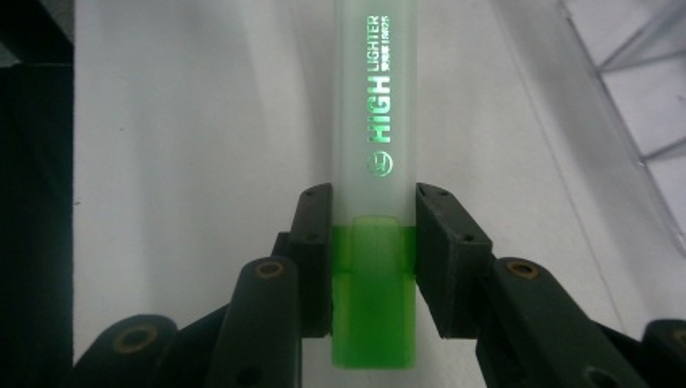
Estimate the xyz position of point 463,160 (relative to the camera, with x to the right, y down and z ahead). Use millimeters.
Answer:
(49, -14, 141)

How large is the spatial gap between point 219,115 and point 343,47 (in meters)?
0.085

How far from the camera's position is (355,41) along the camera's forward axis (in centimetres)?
8.4

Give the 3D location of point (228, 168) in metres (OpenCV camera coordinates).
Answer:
(-0.047, -0.011, 0.145)

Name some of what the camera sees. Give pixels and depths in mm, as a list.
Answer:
- tray (639, 73): 147 mm
- highlighter (376, 122): 84 mm

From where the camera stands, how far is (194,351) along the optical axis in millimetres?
62

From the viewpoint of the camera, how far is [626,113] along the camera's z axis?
142 millimetres

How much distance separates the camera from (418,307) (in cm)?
12.1

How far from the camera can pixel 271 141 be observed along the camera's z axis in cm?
14.7

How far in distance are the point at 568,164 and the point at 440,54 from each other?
0.070 meters

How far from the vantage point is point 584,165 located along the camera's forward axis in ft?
0.453

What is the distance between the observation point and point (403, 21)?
0.085m

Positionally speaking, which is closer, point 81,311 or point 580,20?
point 81,311

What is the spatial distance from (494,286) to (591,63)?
0.442 feet

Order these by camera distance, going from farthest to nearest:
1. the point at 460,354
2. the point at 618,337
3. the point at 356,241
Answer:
1. the point at 460,354
2. the point at 356,241
3. the point at 618,337

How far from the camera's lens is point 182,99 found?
15.4 centimetres

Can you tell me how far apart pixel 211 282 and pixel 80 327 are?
2.06 inches

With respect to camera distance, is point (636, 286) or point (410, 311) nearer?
point (410, 311)
